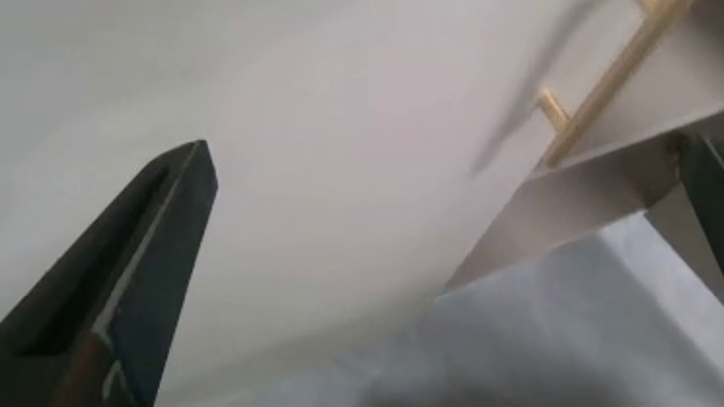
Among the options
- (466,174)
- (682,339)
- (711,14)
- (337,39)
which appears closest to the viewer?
(337,39)

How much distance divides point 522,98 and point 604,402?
66.4 centimetres

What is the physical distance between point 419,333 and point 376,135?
585 millimetres

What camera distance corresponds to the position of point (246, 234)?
0.345 m

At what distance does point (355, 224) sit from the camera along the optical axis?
0.397 metres

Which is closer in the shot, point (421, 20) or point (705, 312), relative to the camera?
point (421, 20)

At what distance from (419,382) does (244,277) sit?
18.77 inches

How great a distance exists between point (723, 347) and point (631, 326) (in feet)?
0.505

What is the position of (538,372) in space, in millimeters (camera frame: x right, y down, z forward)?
(239, 230, 855)

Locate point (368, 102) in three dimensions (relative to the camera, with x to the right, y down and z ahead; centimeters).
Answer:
(0.3, -4.3, 27.0)

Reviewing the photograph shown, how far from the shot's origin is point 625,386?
2.863ft

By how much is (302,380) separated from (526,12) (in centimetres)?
63.4

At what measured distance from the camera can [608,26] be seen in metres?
0.302

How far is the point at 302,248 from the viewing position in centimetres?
39.6

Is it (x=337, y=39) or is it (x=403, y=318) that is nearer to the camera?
(x=337, y=39)

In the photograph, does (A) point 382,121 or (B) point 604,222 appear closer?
(A) point 382,121

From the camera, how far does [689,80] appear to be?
0.591m

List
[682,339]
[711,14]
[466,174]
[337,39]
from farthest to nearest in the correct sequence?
[682,339]
[711,14]
[466,174]
[337,39]

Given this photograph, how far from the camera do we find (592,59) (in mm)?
327

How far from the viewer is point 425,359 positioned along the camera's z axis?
83.2 cm

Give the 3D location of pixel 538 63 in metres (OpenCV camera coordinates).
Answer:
(0.086, -0.068, 0.305)

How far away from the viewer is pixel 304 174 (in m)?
0.307

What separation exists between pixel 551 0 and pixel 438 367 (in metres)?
0.646
